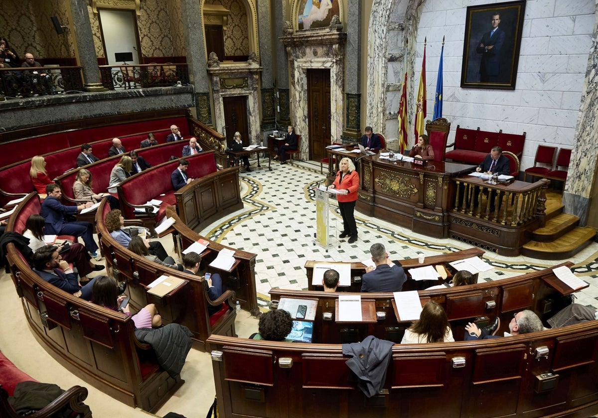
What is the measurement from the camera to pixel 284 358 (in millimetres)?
2748

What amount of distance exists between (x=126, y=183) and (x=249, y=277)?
3.36 m

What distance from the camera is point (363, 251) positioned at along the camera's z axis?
22.0ft

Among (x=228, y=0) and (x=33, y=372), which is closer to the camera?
(x=33, y=372)

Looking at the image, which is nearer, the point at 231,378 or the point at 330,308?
the point at 231,378

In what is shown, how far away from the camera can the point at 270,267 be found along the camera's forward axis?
6.28 metres

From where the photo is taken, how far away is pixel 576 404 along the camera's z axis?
3076 mm

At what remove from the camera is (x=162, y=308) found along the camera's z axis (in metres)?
4.32

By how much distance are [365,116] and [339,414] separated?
330 inches

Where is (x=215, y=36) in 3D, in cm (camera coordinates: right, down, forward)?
(-275, -570, 1330)

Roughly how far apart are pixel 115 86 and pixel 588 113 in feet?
33.6

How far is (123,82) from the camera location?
33.9ft

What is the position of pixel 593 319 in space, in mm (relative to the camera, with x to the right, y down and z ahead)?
(2417, 907, 3318)

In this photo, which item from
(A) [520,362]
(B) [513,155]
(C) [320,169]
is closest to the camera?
(A) [520,362]

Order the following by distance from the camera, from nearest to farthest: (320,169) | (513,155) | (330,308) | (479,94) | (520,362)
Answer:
(520,362) → (330,308) → (513,155) → (479,94) → (320,169)

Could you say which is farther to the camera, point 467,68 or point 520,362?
point 467,68

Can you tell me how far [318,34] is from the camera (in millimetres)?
10750

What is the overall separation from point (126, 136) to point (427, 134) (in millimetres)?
7484

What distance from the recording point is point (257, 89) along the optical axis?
12836 mm

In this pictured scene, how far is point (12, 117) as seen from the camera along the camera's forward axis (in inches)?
317

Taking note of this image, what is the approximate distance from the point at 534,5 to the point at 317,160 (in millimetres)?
6588

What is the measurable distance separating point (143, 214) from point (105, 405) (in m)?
3.99

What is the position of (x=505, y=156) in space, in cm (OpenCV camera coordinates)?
(358, -90, 702)
